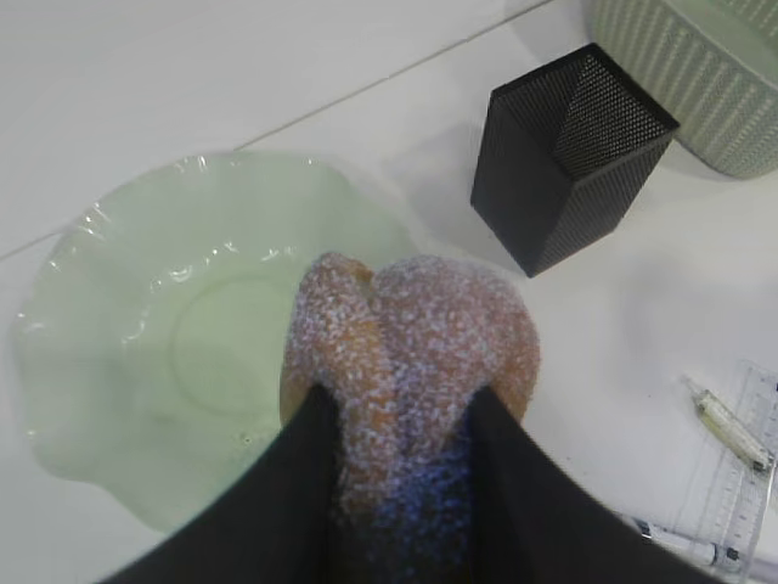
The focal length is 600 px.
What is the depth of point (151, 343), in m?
0.36
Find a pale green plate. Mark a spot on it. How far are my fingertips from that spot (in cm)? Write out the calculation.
Where the fingertips would meet: at (401, 430), depth ≈ 12.0 cm
Pale green plate: at (111, 366), depth ≈ 34.5 cm
Ahead = object depth - fingertip depth = 34.5 - 12.0 = 22.5 cm
Right of the fingertips ≈ -16.2 cm
Down from the fingertips ≈ 2.2 cm
Straight-line distance = √(ahead² + right² + down²) = √(22.5² + (-16.2)² + 2.2²) = 27.8 cm
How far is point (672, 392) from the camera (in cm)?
35.7
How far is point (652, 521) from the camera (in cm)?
32.4
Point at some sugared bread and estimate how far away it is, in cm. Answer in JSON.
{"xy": [407, 342], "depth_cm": 11.0}
